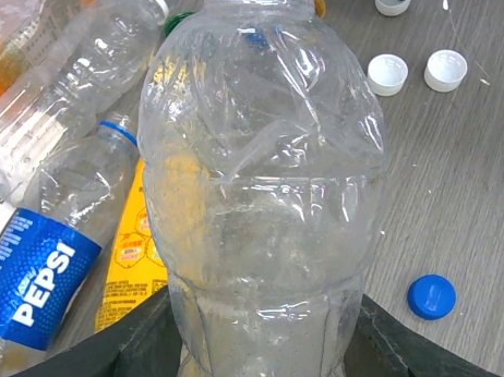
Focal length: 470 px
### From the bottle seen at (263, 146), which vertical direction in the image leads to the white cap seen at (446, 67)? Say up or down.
up

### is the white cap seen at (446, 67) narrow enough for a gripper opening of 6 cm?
yes

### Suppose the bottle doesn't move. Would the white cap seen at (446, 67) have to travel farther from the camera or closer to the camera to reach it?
closer

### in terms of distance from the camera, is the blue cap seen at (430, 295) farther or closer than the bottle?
farther

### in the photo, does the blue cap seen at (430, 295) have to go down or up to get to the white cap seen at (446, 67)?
up

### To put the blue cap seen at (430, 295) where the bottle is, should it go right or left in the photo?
left

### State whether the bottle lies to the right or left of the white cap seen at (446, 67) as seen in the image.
left

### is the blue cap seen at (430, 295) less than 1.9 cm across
no

